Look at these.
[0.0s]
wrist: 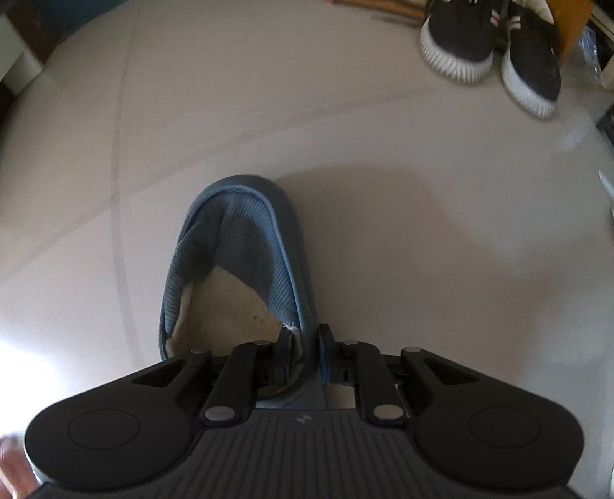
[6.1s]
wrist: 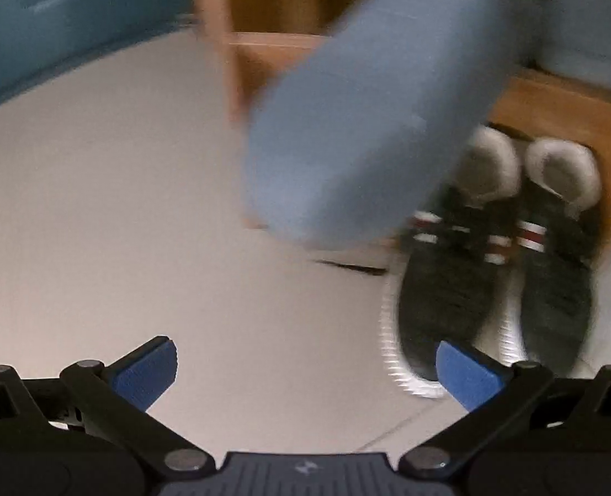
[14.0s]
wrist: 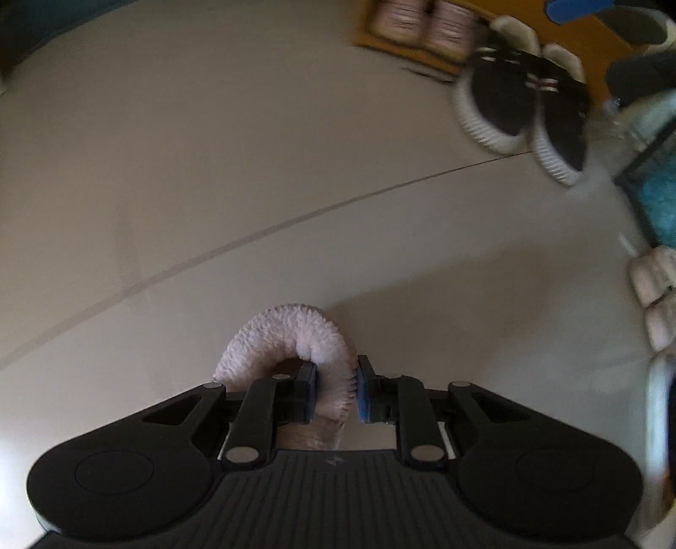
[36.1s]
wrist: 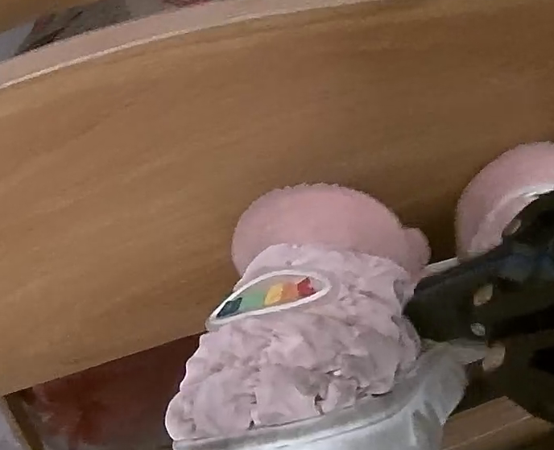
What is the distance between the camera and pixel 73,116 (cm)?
Pixel 73,116 sits about 16.8 cm away.
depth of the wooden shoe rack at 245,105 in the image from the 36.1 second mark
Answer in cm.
The camera is 18.6 cm from the wooden shoe rack at 245,105 in the image from the 36.1 second mark.
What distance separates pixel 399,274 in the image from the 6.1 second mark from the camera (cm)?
The camera is 36.5 cm from pixel 399,274 in the image from the 6.1 second mark.
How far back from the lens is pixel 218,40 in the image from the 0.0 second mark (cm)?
Roughly 32.4 cm from the viewpoint.
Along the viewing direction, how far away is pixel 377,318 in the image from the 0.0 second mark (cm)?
I'd estimate 17.8 cm.
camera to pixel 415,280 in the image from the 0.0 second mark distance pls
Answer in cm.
Pixel 415,280 in the image from the 0.0 second mark sits about 18.4 cm away.
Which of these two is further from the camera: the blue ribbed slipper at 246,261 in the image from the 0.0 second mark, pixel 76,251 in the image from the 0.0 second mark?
I think pixel 76,251 in the image from the 0.0 second mark.
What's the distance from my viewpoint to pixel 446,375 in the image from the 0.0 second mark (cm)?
About 7.9 cm from the camera.
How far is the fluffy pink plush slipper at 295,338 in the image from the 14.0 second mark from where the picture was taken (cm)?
Maybe 12.7 cm.
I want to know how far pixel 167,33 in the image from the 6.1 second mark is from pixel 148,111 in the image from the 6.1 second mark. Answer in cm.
Somewhere around 38.0 cm.
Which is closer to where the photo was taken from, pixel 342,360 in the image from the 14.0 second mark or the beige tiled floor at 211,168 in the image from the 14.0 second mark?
Pixel 342,360 in the image from the 14.0 second mark is nearer.
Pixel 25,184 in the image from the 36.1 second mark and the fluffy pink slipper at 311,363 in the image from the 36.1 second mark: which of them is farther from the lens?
That would be pixel 25,184 in the image from the 36.1 second mark.
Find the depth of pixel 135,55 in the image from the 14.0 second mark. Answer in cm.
That's 31.8 cm.
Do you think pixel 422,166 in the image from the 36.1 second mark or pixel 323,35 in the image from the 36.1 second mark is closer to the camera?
Pixel 323,35 in the image from the 36.1 second mark is nearer.
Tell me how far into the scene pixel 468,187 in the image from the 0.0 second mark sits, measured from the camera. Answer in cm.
20.6 cm from the camera.
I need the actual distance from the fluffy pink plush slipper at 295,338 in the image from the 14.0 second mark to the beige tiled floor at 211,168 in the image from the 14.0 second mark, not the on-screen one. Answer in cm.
~19.8 cm
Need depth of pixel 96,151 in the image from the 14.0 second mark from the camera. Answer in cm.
Maybe 24.0 cm.
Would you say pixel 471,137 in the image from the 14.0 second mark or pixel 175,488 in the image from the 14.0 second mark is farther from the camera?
The farther one is pixel 471,137 in the image from the 14.0 second mark.
